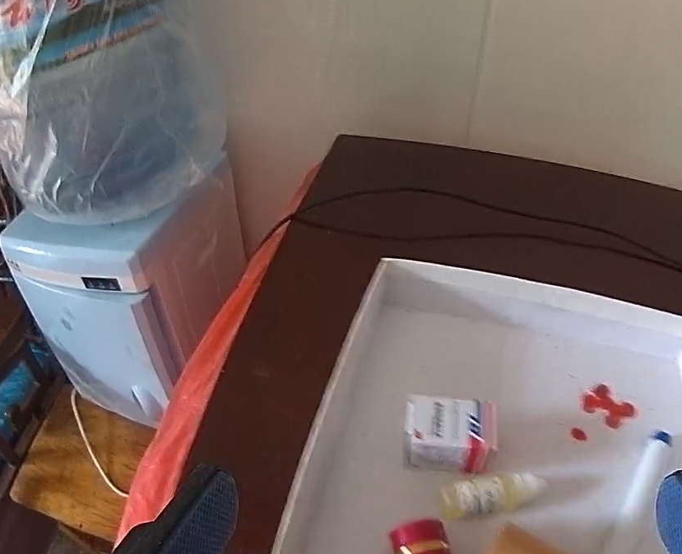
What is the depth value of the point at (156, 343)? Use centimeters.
about 58.5 cm

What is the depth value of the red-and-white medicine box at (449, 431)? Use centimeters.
about 25.7 cm

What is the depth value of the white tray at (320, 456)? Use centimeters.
about 26.0 cm

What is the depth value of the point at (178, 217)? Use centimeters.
about 58.4 cm

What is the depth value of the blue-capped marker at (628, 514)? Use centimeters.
about 22.8 cm

